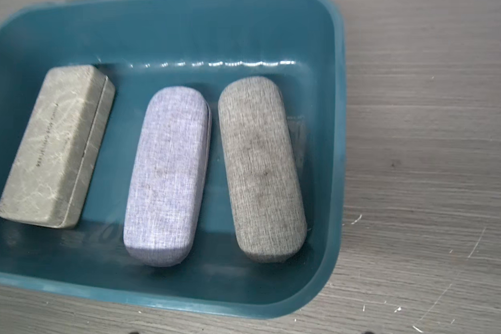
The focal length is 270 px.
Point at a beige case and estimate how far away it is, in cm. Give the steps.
Location: (56, 147)
Endpoints: (34, 224), (86, 65)
Apparent size = sqrt((86 - 34)**2 + (224 - 65)**2) = 167 px
Physical size ~ 15.1 cm
Distance = focal length * physical size / apparent size = 270 * 15.1 / 167 = 24.4 cm
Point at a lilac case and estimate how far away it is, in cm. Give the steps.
Location: (166, 175)
Endpoints: (153, 266), (184, 86)
Apparent size = sqrt((184 - 153)**2 + (266 - 86)**2) = 183 px
Physical size ~ 15.1 cm
Distance = focal length * physical size / apparent size = 270 * 15.1 / 183 = 22.3 cm
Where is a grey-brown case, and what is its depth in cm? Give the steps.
Location: (262, 169)
Endpoints: (247, 77), (276, 262)
Apparent size = sqrt((276 - 247)**2 + (262 - 77)**2) = 187 px
Physical size ~ 15.0 cm
Distance = focal length * physical size / apparent size = 270 * 15.0 / 187 = 21.7 cm
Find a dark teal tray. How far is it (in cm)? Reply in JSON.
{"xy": [176, 303], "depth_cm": 16.8}
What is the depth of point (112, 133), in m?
0.297
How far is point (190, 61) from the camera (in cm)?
29.4
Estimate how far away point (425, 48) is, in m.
0.269
